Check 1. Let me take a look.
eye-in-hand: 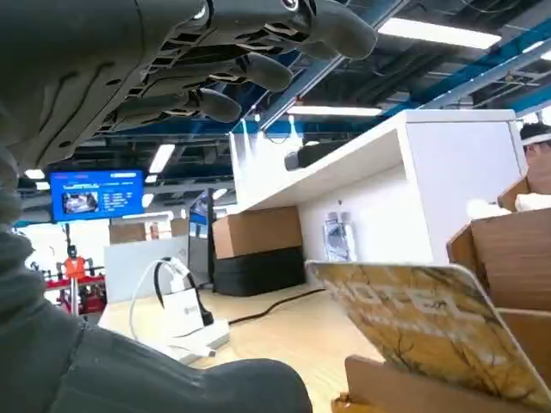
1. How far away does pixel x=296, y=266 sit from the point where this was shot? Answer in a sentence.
I'd estimate 1092 millimeters.
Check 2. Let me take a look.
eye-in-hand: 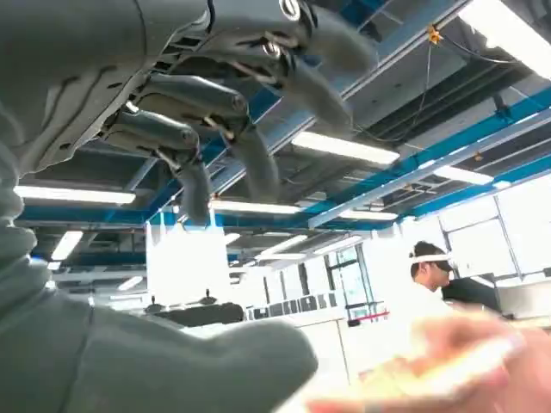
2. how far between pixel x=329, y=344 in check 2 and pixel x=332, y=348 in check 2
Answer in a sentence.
It's about 7 millimeters.
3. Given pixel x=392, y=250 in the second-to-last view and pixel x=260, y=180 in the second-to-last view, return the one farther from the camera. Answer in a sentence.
Pixel x=260, y=180 in the second-to-last view is further.
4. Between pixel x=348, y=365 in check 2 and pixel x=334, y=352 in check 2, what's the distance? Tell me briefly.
Around 28 millimeters.
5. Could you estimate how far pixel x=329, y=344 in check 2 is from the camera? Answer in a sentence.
I'd estimate 458 millimeters.
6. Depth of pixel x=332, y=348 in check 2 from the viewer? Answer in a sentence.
That's 458 millimeters.
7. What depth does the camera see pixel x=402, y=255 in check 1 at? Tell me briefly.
686 millimeters.
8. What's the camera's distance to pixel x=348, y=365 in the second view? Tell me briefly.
Roughly 465 millimeters.
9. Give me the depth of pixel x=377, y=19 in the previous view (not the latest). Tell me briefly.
Maybe 2734 millimeters.
